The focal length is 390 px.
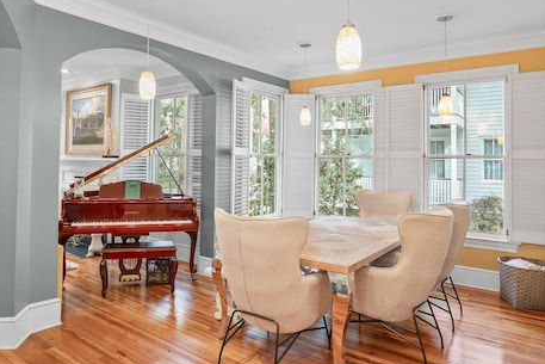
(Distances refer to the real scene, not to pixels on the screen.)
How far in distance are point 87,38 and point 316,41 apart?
2.40 meters

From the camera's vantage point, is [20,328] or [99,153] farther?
[99,153]

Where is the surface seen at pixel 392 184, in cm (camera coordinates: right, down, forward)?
(147, 2, 492)

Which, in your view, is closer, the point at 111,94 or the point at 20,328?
the point at 20,328

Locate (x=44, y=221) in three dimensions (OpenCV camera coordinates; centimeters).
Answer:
(-179, 31, 293)

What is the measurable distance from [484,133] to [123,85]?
4.80m

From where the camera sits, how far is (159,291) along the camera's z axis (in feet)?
13.0

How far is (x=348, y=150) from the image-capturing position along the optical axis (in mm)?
5320

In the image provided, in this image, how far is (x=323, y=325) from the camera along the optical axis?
3.23 metres

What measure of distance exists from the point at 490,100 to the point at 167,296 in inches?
159

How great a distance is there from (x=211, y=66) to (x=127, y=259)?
7.81ft

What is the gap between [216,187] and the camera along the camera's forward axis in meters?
4.59

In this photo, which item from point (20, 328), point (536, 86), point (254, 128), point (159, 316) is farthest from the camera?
point (254, 128)

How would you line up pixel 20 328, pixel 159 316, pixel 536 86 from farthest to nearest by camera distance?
1. pixel 536 86
2. pixel 159 316
3. pixel 20 328

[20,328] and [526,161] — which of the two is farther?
[526,161]

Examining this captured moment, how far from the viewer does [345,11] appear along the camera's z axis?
3509mm

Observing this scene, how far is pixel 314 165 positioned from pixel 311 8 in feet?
8.04

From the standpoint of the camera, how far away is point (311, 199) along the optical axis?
5.52 metres

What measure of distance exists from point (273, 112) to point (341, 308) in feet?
12.0

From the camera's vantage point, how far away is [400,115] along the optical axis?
485 cm

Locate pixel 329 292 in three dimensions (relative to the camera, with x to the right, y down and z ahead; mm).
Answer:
(353, 694, 2487)

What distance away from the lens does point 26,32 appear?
8.79 ft

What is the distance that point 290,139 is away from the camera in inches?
217
